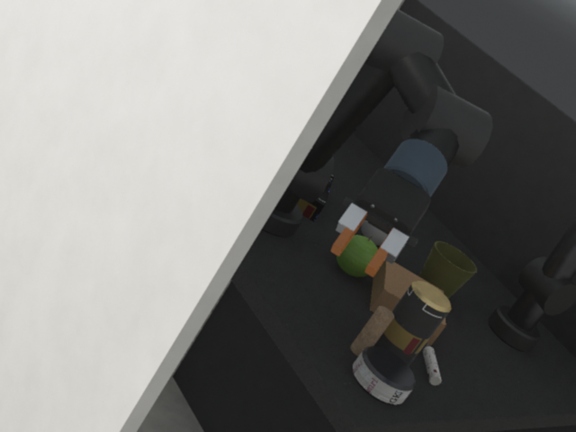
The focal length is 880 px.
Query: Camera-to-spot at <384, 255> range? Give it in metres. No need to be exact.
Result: 1.1 meters.
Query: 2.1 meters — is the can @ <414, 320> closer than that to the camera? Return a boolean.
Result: True
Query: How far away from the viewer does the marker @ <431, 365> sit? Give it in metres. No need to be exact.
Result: 1.3 meters.
